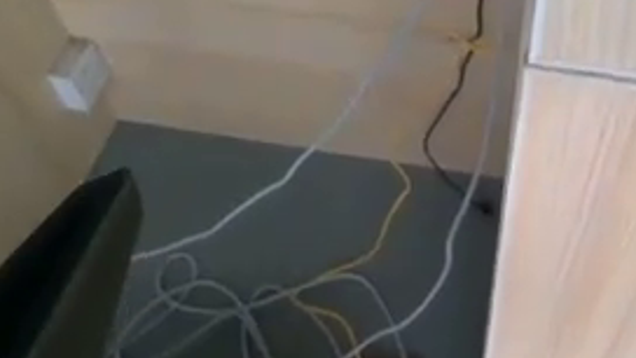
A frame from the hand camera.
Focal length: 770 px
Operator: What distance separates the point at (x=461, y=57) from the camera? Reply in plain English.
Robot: I'd estimate 103.0 cm.
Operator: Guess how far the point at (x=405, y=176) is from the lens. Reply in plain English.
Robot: Close to 125.4 cm.
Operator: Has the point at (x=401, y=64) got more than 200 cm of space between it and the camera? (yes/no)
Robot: No.
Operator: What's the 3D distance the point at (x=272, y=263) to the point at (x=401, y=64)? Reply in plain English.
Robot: Best guess: 37.7 cm.
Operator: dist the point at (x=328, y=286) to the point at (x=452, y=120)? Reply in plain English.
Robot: Roughly 31.7 cm.
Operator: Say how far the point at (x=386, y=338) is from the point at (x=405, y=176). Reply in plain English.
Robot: Around 27.6 cm.
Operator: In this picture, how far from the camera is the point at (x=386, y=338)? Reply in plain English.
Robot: Its depth is about 112.2 cm.
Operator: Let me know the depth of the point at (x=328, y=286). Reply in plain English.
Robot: 118.4 cm or so.
